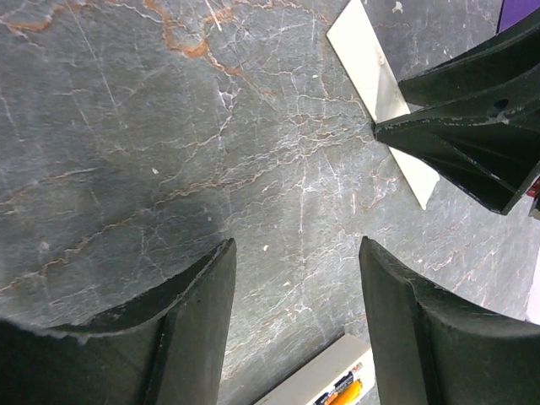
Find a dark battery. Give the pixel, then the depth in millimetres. This image doesn't seem to have a dark battery in it.
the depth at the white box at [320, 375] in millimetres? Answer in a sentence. Seen from the camera, the white box at [320, 375] lies at a depth of 193 millimetres.
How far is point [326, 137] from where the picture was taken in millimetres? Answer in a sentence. Measured from the camera, point [326, 137] is 182 millimetres away.
